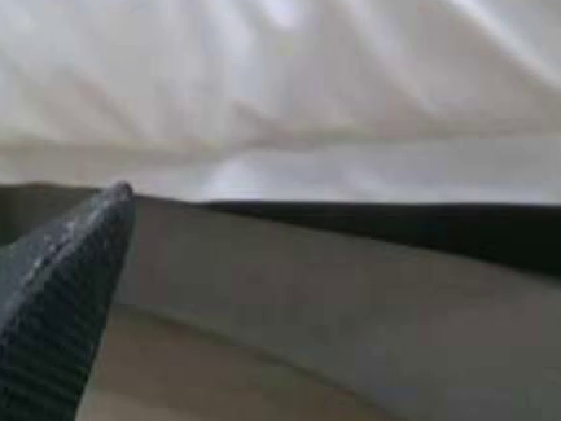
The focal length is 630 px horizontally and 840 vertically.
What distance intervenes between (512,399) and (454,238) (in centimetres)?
14.2

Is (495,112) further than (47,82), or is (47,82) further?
(47,82)

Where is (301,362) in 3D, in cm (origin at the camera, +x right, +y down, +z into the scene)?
(2.7, 13.5, 75.5)

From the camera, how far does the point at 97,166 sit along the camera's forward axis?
0.598m

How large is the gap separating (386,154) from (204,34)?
0.518ft

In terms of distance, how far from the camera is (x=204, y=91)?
19.94 inches

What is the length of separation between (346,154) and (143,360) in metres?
0.407

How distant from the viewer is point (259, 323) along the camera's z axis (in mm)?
773

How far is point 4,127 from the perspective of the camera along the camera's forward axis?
60.3cm

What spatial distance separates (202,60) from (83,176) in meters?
0.181

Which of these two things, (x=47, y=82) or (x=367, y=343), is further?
(x=367, y=343)

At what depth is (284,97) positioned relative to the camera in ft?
1.579

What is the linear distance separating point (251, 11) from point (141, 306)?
46.8cm

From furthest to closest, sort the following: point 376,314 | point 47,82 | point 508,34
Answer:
point 376,314
point 47,82
point 508,34

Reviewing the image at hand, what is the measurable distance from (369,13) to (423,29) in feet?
0.127

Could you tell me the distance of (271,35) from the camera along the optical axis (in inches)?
18.49

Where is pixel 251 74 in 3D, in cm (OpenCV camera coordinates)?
(-2.0, -7.8, 48.5)

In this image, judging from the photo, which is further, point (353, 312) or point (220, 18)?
point (353, 312)

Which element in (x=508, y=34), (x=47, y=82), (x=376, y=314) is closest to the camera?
(x=508, y=34)

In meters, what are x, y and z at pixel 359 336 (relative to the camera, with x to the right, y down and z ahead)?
(0.089, 0.104, 0.692)

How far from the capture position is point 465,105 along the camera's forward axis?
438mm

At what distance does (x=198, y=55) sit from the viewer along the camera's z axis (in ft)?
1.632

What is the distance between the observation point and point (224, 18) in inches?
18.88
